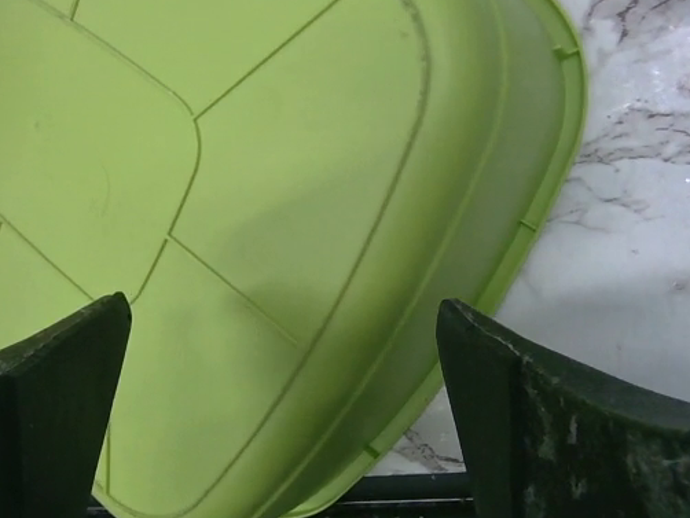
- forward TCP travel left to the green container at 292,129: 4.8 cm.
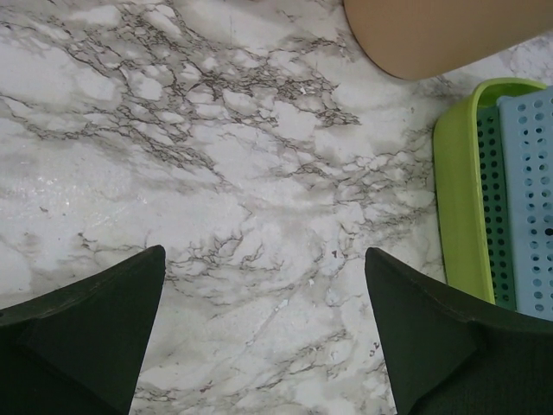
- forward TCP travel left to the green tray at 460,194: 22.3 cm.
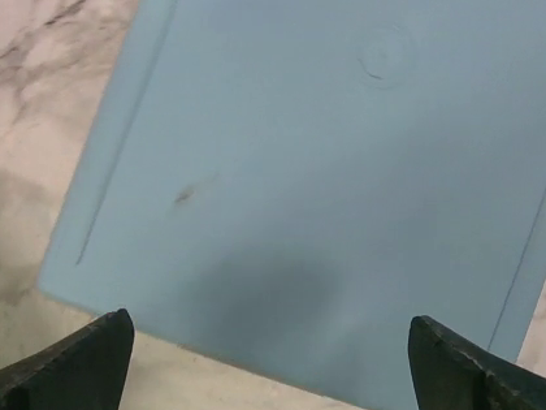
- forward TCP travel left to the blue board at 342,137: 8.4 cm.
